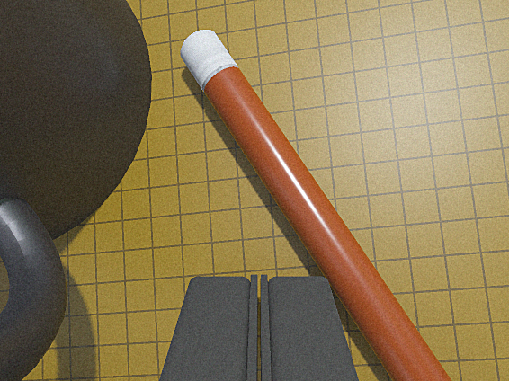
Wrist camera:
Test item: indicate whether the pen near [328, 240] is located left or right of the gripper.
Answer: right
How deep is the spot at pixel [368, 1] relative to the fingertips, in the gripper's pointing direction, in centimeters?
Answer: 4.0
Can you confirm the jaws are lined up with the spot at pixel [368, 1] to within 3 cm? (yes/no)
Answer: no
